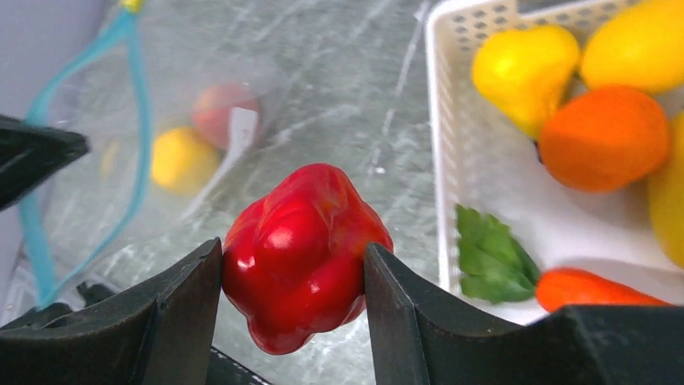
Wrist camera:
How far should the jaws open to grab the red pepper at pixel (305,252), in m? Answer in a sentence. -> The estimated width of the red pepper at pixel (305,252) is 0.064 m.
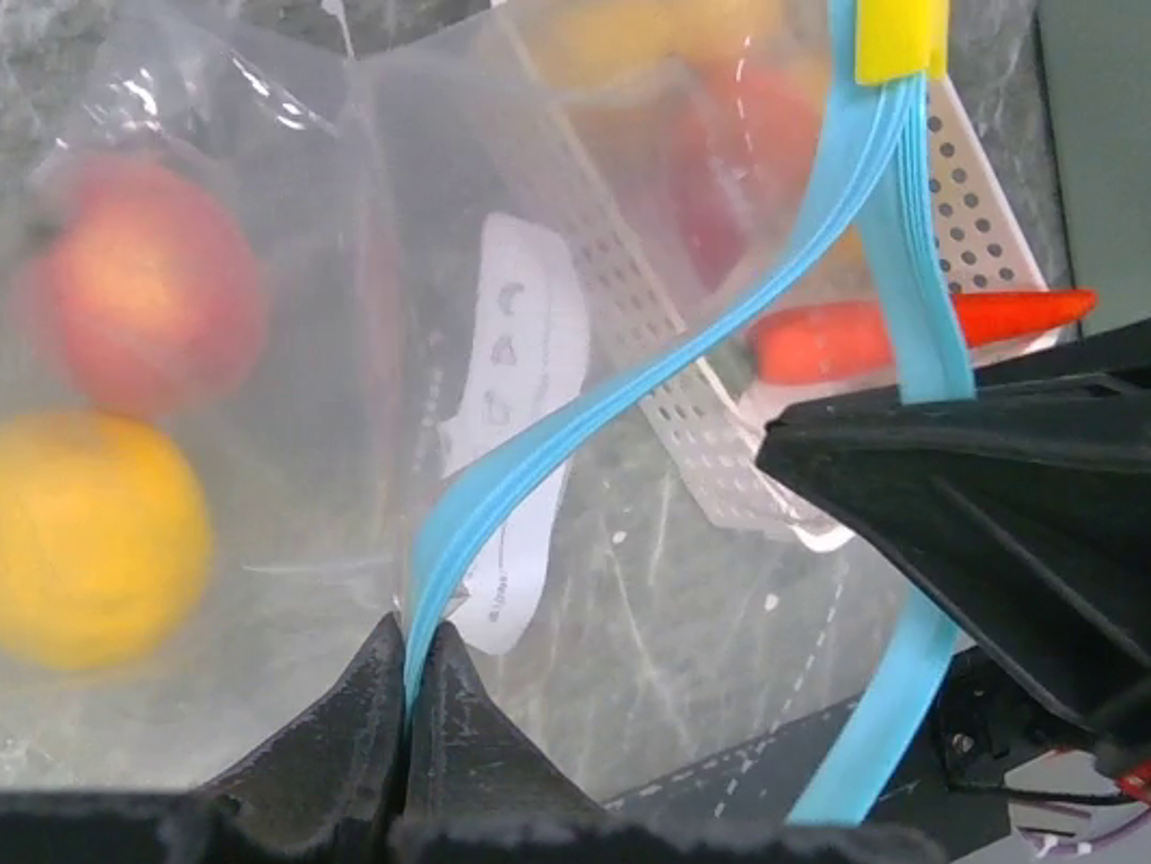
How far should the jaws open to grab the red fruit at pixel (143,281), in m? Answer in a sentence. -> The estimated width of the red fruit at pixel (143,281) is 0.096 m.
